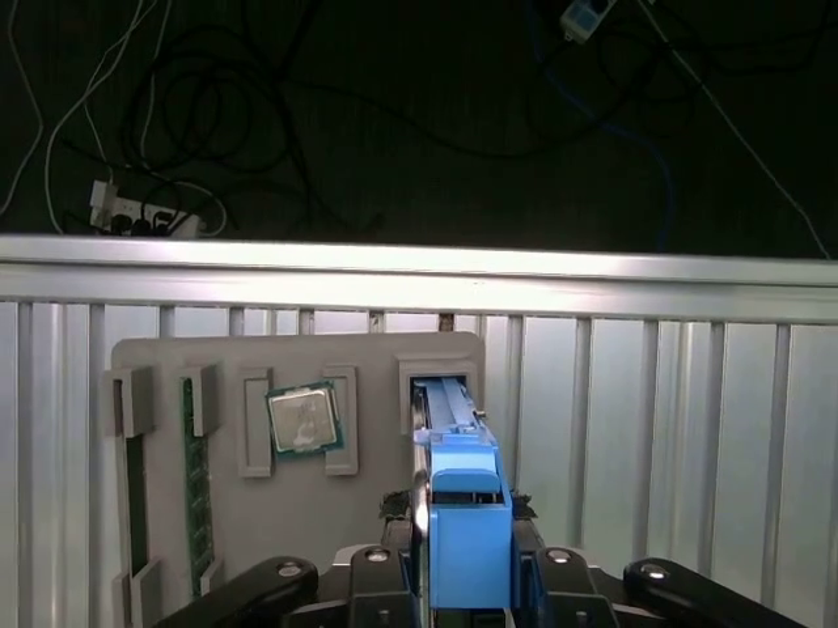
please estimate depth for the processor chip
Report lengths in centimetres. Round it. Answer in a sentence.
In this image, the depth of the processor chip is roughly 28 cm.
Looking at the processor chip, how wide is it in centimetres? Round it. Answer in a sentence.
For the processor chip, the width is 4 cm.
